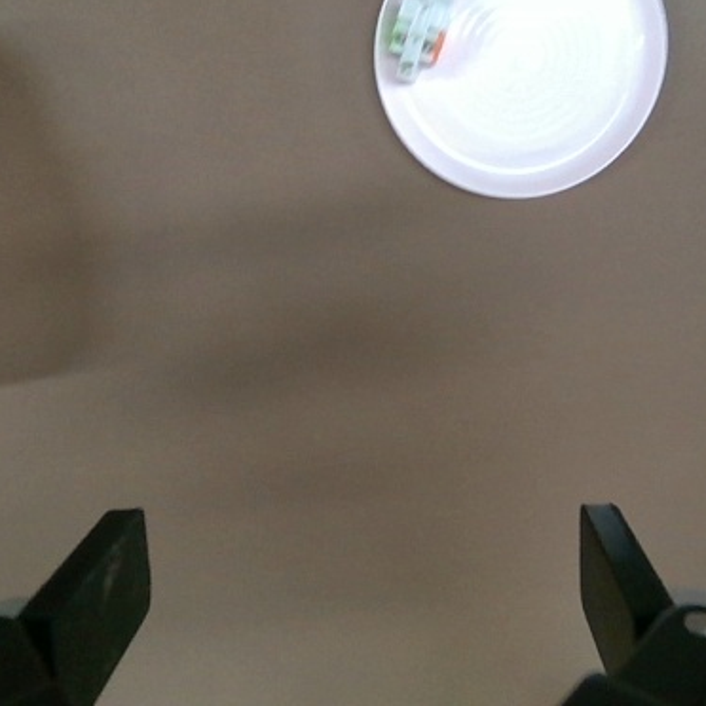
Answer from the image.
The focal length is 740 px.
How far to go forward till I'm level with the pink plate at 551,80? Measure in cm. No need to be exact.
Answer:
approx. 34 cm
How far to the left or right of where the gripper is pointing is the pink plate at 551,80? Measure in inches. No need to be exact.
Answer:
right: 4 in
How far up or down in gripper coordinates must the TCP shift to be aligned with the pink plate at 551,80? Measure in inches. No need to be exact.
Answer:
up: 5 in
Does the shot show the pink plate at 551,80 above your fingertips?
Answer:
yes
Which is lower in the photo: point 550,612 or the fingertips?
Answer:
point 550,612
